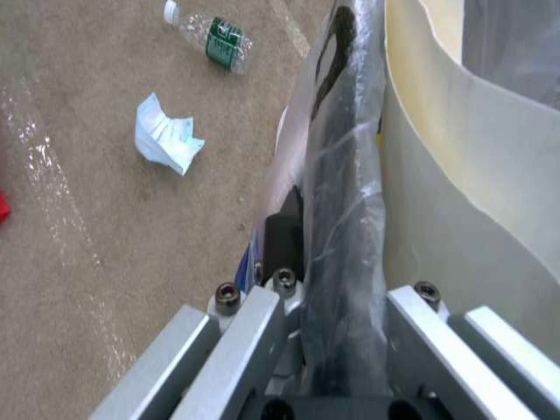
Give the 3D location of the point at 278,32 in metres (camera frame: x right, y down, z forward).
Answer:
(-0.002, -0.319, 0.680)

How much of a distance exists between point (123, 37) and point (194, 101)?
0.167 meters

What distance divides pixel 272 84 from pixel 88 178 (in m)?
0.379

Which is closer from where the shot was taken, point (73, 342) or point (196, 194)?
point (73, 342)

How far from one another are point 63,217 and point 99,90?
186 millimetres

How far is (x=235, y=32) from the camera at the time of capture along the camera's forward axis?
55.1 cm

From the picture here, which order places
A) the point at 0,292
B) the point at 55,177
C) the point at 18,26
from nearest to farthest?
the point at 0,292, the point at 55,177, the point at 18,26

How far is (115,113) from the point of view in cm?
49.8

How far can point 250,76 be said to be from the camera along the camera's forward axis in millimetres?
613

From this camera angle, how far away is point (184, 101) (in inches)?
21.46

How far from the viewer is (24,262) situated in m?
0.393

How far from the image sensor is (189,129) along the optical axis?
520 millimetres

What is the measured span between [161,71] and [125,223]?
24.3cm

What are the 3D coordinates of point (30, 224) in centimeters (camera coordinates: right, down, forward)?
(-36.3, 1.6, 40.9)

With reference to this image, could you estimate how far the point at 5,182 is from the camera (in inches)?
16.33

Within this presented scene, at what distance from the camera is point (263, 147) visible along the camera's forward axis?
0.567m

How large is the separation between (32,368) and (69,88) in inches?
13.36

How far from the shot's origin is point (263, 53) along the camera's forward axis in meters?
0.646

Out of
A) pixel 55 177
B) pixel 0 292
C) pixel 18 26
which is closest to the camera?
pixel 0 292

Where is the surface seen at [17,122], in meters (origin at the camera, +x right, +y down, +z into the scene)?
(-0.416, -0.104, 0.446)

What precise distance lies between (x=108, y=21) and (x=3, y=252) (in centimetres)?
36.3

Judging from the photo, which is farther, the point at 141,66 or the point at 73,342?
the point at 141,66
